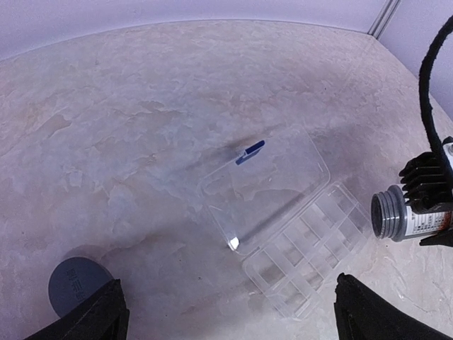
gripper line to the grey cap at (76, 282), vertical (wrist cam):
down: 1.7 inches
the uncapped grey bottle at (396, 216) horizontal side vs hand:
right
lateral correction for the grey cap at (76, 282):
left
TCP approach distance the grey cap at (76, 282):
1.1 inches
the uncapped grey bottle at (396, 216) offset from the fingertips along pointing direction:
2.9 inches
